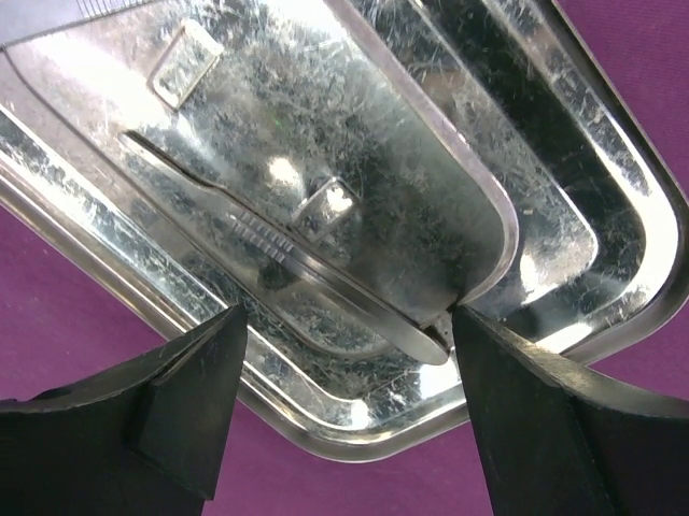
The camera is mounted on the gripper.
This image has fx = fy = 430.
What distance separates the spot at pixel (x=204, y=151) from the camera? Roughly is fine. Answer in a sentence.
Along the camera's viewing axis, the spot at pixel (x=204, y=151) is 0.14 meters out.
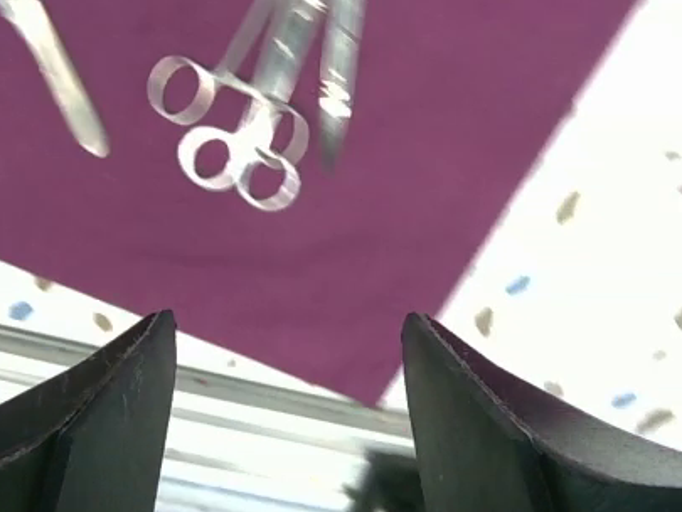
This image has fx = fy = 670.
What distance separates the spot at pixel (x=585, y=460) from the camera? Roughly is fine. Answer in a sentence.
Along the camera's viewing axis, the spot at pixel (x=585, y=460) is 0.07 meters out.
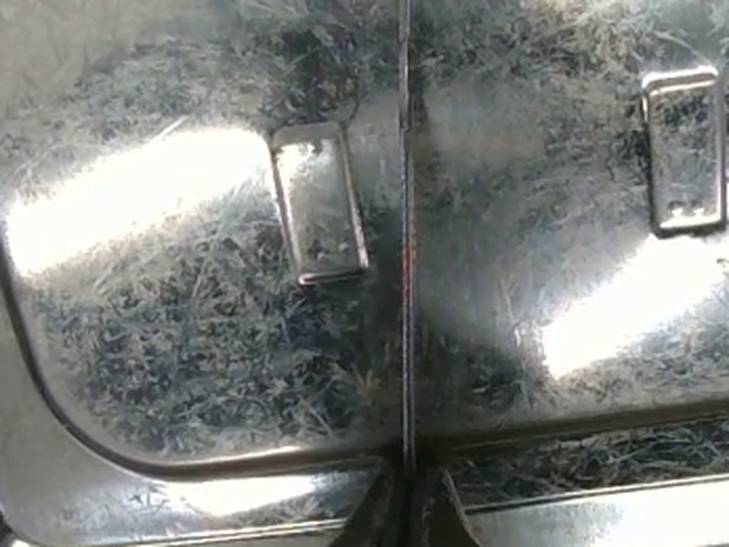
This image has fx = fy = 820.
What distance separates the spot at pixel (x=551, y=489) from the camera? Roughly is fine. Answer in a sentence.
Along the camera's viewing axis, the spot at pixel (x=551, y=489) is 0.14 meters out.
